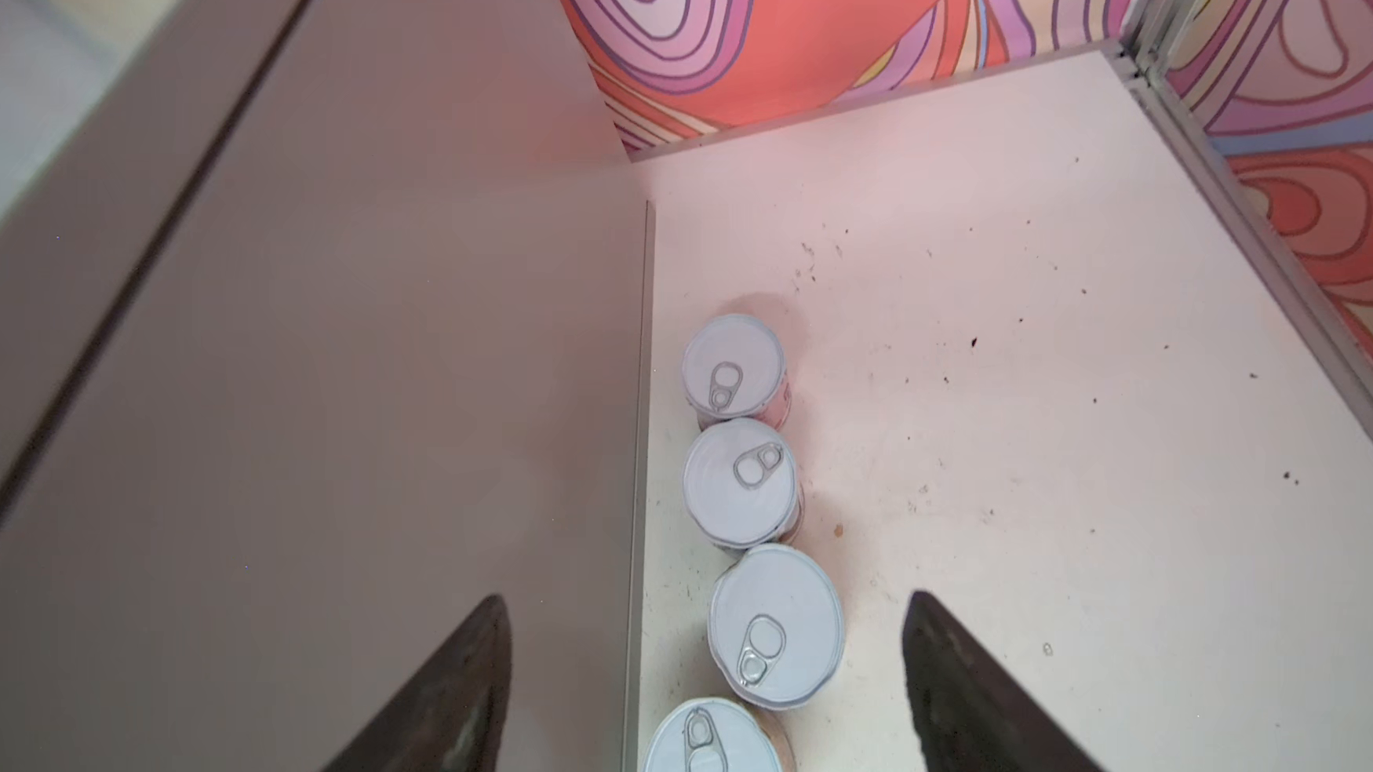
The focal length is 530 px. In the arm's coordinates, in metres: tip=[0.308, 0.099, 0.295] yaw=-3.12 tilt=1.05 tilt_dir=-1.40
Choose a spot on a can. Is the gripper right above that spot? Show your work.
Can: pixel (772, 612)
Spot straight below the gripper: (799, 659)
Offset right in the image ~ -0.013 m
Offset up in the image ~ 0.021 m
Image right, in the arm's axes = (cos(yaw), sin(yaw)) = (cos(-3.12), sin(-3.12)) = (-1.000, -0.022)
Image up, in the arm's axes = (-sin(yaw), cos(yaw)) = (0.022, -1.000)
Move = offset right * image right + offset up * image up = -0.013 * (-1.000, -0.022) + 0.021 * (0.022, -1.000) = (0.013, -0.021) m
Target = tip + move = (0.308, 0.099) + (0.013, -0.021) = (0.321, 0.078) m
Length of the move = sqrt(0.013**2 + (-0.021)**2) = 0.025 m
Lined up (within 0.02 m)? 0.025 >= 0.02, so no
